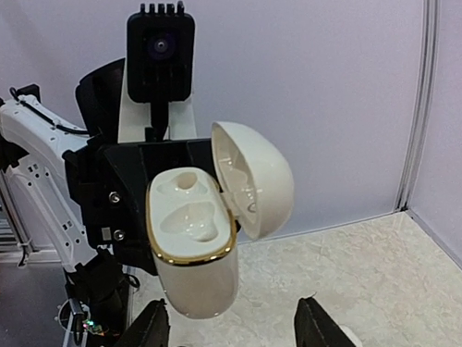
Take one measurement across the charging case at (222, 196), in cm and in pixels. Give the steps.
Real span ≈ 4.8 cm
Edge pixels: (162, 286), (262, 137)
Span in the image = √((262 − 162)² + (286 − 137)²) = 179 px
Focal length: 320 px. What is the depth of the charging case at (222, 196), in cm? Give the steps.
Depth = focal length × real span / span in the image = 320 × 4.8 / 179 = 8.6 cm
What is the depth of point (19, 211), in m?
0.63
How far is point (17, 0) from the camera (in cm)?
46.1
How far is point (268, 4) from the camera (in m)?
0.55
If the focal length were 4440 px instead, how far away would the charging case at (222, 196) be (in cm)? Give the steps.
Depth = focal length × real span / span in the image = 4440 × 4.8 / 179 = 119.1 cm
